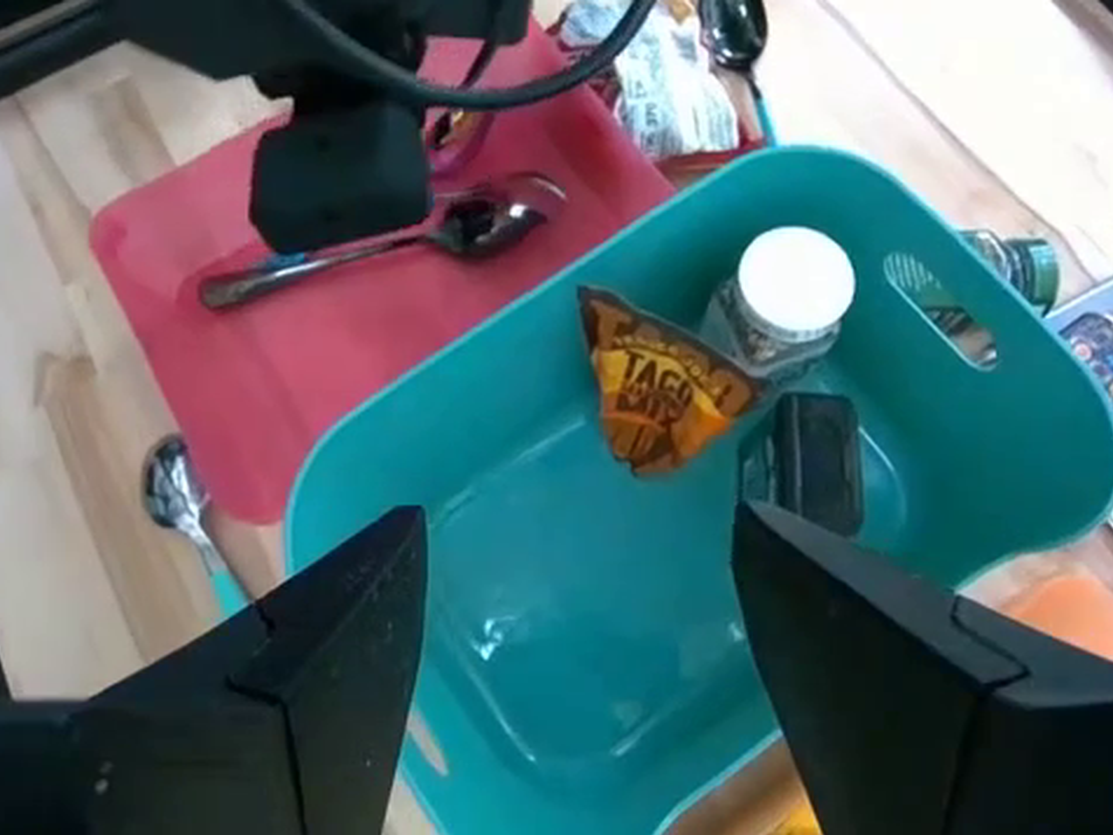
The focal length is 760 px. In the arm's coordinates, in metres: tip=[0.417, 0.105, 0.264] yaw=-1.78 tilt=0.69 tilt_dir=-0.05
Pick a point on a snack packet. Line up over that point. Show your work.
Snack packet: pixel (651, 384)
Where the gripper would land: (618, 632)
Offset right in the picture: about 0.018 m
Offset up in the picture: about 0.099 m
Picture right, in the arm's axes = (cos(yaw), sin(yaw)) = (cos(-1.78), sin(-1.78)) = (-0.208, -0.978)
Picture up, in the arm's axes = (-sin(yaw), cos(yaw)) = (0.978, -0.208)
Move = offset right * picture right + offset up * picture up = 0.018 * (-0.208, -0.978) + 0.099 * (0.978, -0.208) = (0.093, -0.038) m
Goal = tip + move = (0.417, 0.105) + (0.093, -0.038) = (0.510, 0.067) m
Distance to move = sqrt(0.093^2 + (-0.038)^2) = 0.100 m
Already lined up (within 0.02 m)? 0.100 >= 0.02, so no
